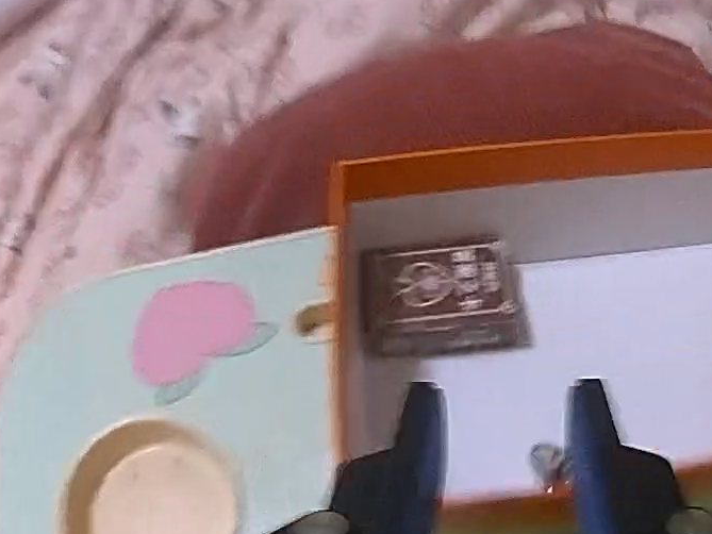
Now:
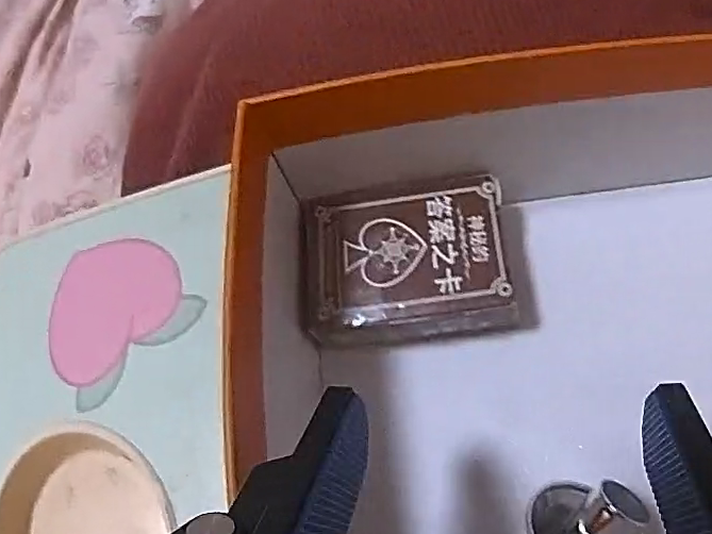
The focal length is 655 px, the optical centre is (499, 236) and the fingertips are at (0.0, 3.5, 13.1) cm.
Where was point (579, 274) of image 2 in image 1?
[562, 310]
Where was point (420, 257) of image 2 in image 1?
[449, 288]
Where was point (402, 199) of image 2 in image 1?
[435, 250]
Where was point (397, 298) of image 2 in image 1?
[432, 313]
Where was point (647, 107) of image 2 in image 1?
[614, 188]
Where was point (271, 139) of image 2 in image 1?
[350, 201]
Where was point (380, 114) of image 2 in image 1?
[425, 183]
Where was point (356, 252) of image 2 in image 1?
[402, 284]
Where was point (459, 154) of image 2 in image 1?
[476, 221]
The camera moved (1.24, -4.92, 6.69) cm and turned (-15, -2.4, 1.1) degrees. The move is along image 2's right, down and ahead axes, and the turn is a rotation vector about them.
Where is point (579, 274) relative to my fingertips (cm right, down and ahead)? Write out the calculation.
In image 1: (562, 310)
Lens distortion: small
With the camera's turn undone = (562, 310) rotated by (15, 2.4, -1.1) degrees = (590, 136)
Disparity in y = 136 - 274 = -138 px
Pixels from centre = 136 - 236 = -100 px
Depth = (focal length × move down - pixels from centre × move ahead) / disparity = (655 × (-4.92) - (-100) × 6.69) / (-138) = (-3222.6 - (-669)) / (-138) = -2553.6 / (-138) = 18.5 cm
Right of the camera = (x - centre x) × depth / focal length = (579 - 499) × 18.5 / 655 = 2.3 cm
Down from the camera = (y - centre y) × depth / focal length = (274 - 236) × 18.5 / 655 = 1.1 cm
From the fingertips = (right, down, depth) - fingertips = (2.3, 1.1, 18.5) - (0.0, 3.5, 13.1) = (2.3, -2.4, 5.4) cm
Would closing now pinch that exact spot? no
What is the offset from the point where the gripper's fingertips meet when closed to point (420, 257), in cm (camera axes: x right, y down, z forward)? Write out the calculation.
In image 1: (449, 288)
Lens distortion: small
With the camera's turn undone = (449, 288) rotated by (15, 2.4, -1.1) degrees = (476, 116)
Disparity in y = 116 - 257 = -141 px
Pixels from centre = 116 - 236 = -120 px
Depth = (focal length × move down - pixels from centre × move ahead) / disparity = (655 × (-4.92) - (-120) × 6.69) / (-141) = (-3222.6 - (-802.8)) / (-141) = -2419.8 / (-141) = 17.2 cm
Right of the camera = (x - centre x) × depth / focal length = (420 - 499) × 17.2 / 655 = -2.1 cm
Down from the camera = (y - centre y) × depth / focal length = (257 - 236) × 17.2 / 655 = 0.6 cm
From the fingertips = (right, down, depth) - fingertips = (-2.1, 0.6, 17.2) - (0.0, 3.5, 13.1) = (-2.1, -2.9, 4.1) cm
Would closing now pinch that exact spot? no
